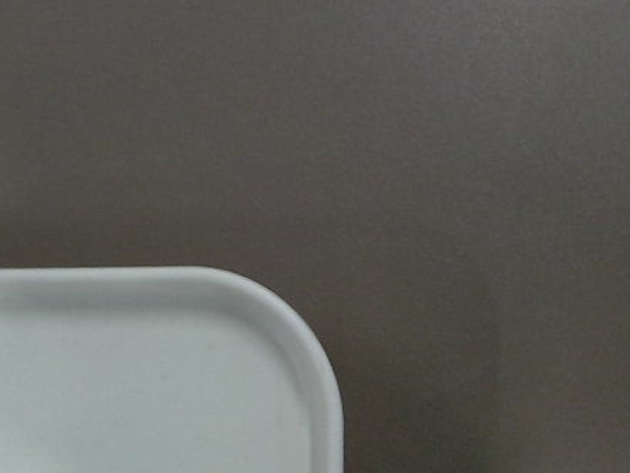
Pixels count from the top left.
(1) How far away does the surface at (x=149, y=425) sit from the point where this was shot?
Solution: The surface at (x=149, y=425) is at a depth of 171 millimetres.
(2) what is distance of the surface at (x=572, y=380) to the camera
Solution: Seen from the camera, the surface at (x=572, y=380) lies at a depth of 174 millimetres.
(3) How much distance separates the camera from the surface at (x=452, y=48)?
Solution: The camera sees the surface at (x=452, y=48) at a depth of 178 millimetres.
(4) Along the viewing direction, how far away is the surface at (x=455, y=57)?
Solution: From the viewpoint of this photo, the surface at (x=455, y=57) is 178 millimetres away.
